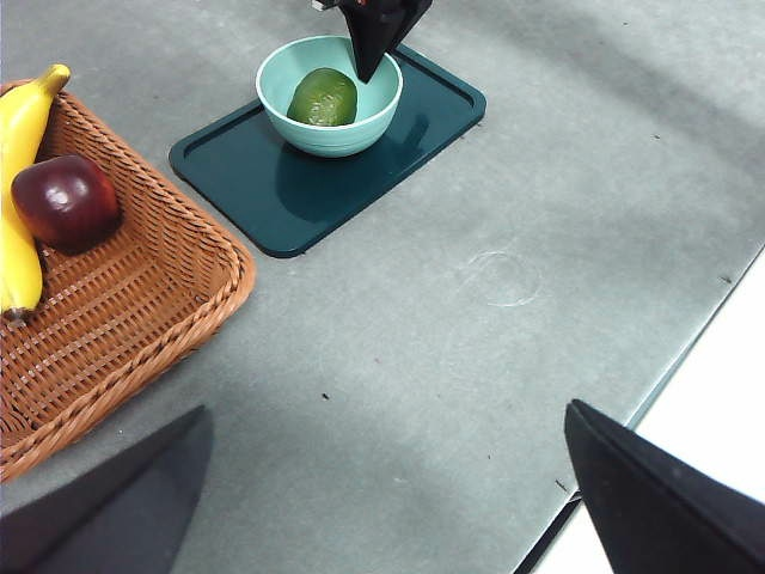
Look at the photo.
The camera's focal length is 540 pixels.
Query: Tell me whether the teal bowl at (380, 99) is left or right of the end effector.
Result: That's left.
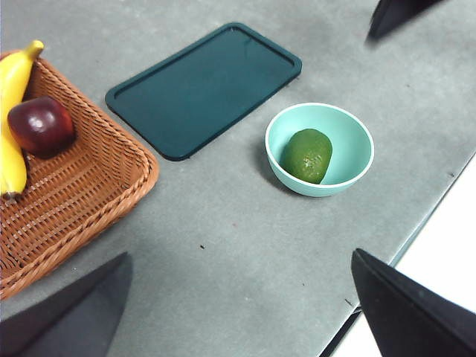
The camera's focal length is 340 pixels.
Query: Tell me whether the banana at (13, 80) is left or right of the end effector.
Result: That's left.
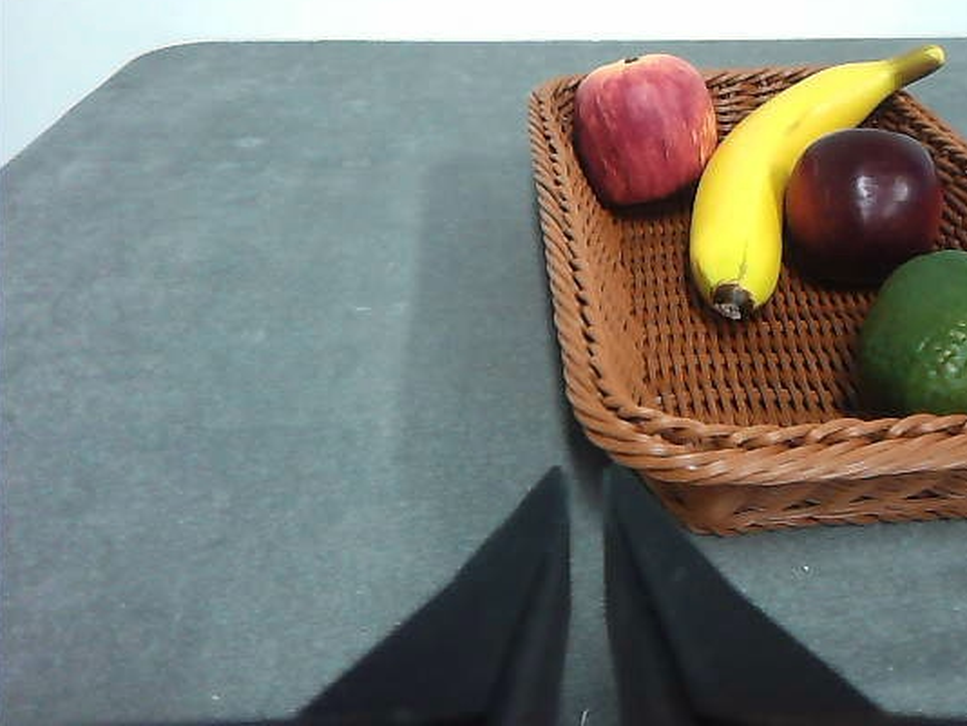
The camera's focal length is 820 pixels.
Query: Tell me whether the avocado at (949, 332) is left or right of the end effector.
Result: That's right.
